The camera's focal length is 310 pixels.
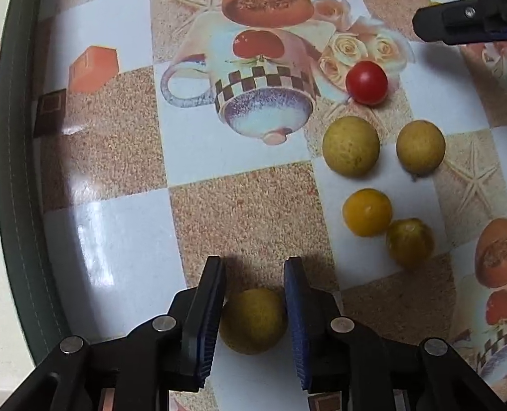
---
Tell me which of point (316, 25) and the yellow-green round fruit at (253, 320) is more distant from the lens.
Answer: point (316, 25)
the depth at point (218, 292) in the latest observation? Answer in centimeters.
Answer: approximately 10.4cm
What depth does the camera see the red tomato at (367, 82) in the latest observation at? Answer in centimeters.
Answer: approximately 13.0cm
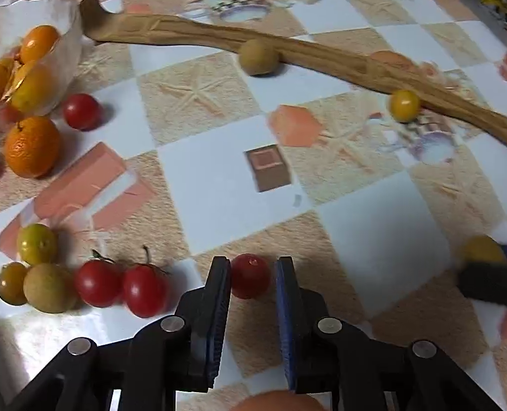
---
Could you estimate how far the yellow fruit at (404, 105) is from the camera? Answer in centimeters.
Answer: approximately 16.8cm
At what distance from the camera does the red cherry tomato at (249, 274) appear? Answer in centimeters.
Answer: approximately 12.3cm
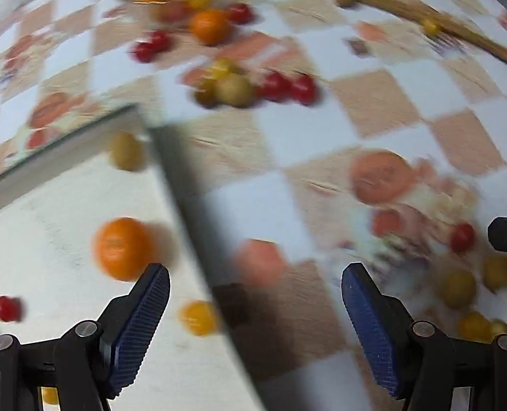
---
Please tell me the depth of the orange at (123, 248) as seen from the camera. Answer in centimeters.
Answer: approximately 16.2cm
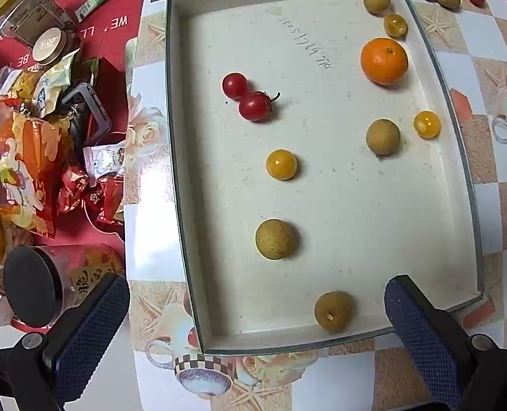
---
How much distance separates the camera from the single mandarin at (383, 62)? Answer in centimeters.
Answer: approximately 19.7cm
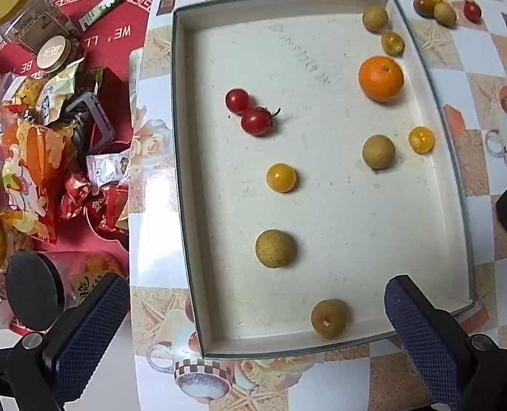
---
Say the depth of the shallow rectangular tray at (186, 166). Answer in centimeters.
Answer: approximately 23.1cm
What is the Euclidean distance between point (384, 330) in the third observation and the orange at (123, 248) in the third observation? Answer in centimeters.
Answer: approximately 14.1cm
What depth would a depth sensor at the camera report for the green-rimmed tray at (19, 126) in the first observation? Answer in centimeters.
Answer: approximately 11.2cm
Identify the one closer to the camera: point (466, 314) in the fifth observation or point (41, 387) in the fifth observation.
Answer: point (41, 387) in the fifth observation
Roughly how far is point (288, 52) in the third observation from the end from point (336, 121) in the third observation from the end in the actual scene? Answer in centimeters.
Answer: approximately 8.3cm
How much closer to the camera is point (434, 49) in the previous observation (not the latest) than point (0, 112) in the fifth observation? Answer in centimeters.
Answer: 11.4cm
